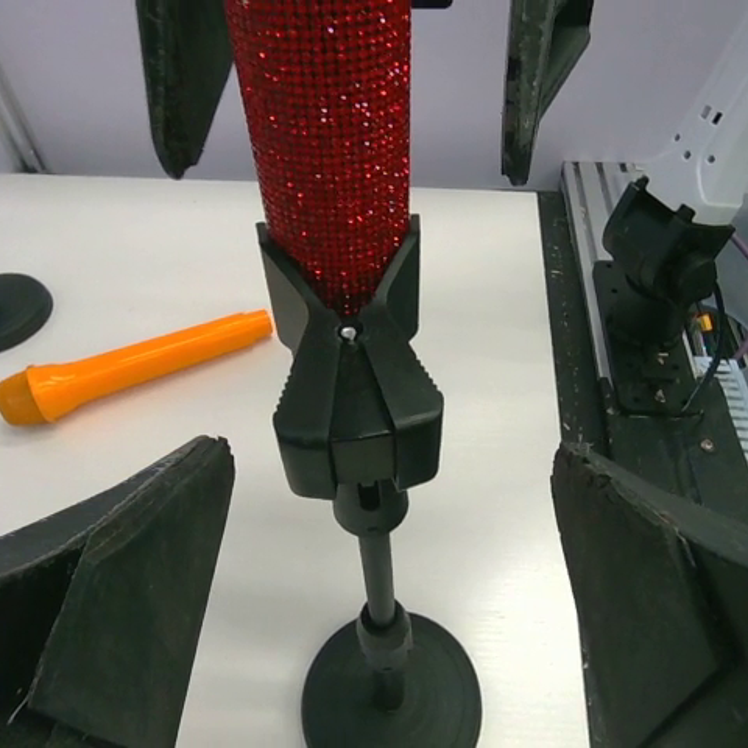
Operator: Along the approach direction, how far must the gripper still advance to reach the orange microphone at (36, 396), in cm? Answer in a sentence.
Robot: Measured along the approach axis, the fingertips are short of the orange microphone at (36, 396) by 22.1 cm.
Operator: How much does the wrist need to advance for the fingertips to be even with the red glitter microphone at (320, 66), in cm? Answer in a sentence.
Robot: Measured along the approach axis, the fingertips are short of the red glitter microphone at (320, 66) by 4.2 cm.
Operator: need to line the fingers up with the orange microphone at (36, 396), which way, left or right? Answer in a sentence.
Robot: To center on the orange microphone at (36, 396), the arm must translate left.
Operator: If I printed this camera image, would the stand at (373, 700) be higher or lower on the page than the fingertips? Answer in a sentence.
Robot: In the camera image, the stand at (373, 700) appears lower than the fingertips.
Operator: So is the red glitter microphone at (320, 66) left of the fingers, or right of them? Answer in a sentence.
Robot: From the hand's current position, the red glitter microphone at (320, 66) is to the left.
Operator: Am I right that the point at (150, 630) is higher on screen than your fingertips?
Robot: No.
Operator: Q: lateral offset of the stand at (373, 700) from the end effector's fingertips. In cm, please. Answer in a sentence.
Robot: I need to move sideways to line up with the stand at (373, 700), and the move is 1.4 cm left.
